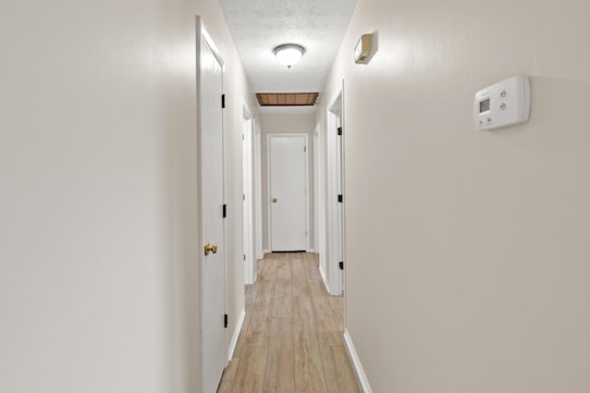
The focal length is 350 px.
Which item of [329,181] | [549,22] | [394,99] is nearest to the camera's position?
[549,22]

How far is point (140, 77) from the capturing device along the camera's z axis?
1.03 m

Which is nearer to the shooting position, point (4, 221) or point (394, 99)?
point (4, 221)

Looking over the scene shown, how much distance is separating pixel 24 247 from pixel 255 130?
4489 millimetres

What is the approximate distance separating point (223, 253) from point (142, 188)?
4.64ft

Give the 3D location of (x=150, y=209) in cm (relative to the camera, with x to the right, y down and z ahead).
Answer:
(-47, 4, 114)

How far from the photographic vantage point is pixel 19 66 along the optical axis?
56 cm

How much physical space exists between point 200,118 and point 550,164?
59.1 inches

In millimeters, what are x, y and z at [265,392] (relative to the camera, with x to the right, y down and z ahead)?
(-188, 1204, 2216)

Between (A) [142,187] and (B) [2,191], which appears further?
(A) [142,187]

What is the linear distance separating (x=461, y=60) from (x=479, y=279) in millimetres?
607

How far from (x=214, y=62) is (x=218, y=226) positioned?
3.41ft

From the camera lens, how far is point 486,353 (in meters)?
0.93

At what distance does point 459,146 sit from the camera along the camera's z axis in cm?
102

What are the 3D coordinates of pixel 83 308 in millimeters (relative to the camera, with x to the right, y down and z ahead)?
(-461, 243, 761)

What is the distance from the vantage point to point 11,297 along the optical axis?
565 millimetres

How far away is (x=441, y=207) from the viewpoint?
3.83ft

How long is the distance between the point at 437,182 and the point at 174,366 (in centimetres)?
120

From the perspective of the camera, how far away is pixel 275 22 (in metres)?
2.53

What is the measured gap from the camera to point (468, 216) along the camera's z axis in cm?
99

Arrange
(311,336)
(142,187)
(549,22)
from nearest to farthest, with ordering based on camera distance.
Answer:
(549,22), (142,187), (311,336)

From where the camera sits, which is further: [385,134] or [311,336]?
[311,336]

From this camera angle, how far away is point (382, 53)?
1.82 metres
